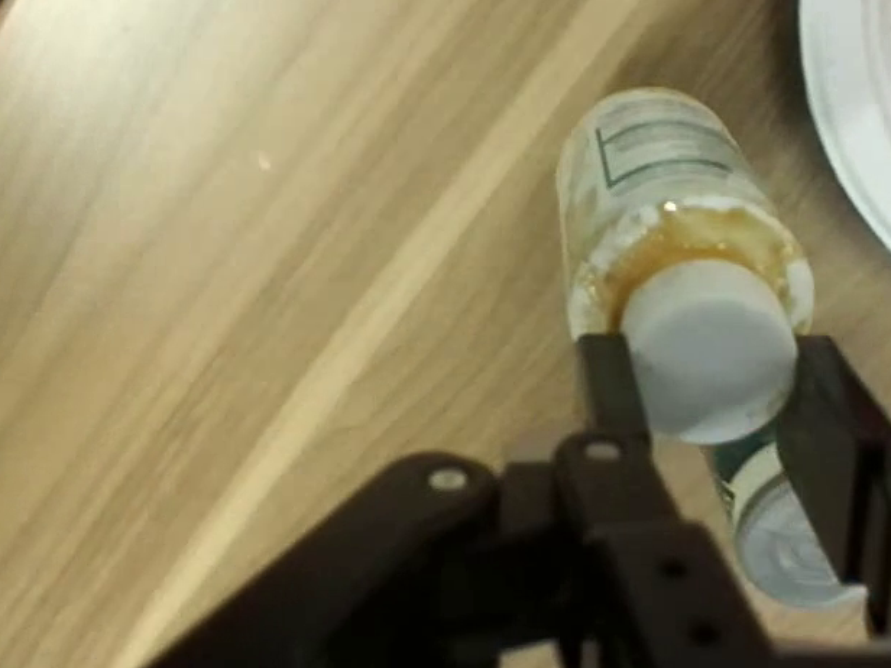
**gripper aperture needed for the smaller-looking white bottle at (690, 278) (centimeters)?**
Roughly 4.0 cm.

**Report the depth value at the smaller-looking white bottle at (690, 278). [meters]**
Around 0.166 m.

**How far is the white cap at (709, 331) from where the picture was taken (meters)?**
0.163 m or so.

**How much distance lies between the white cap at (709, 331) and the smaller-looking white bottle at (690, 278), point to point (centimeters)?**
They're about 0.9 cm apart.

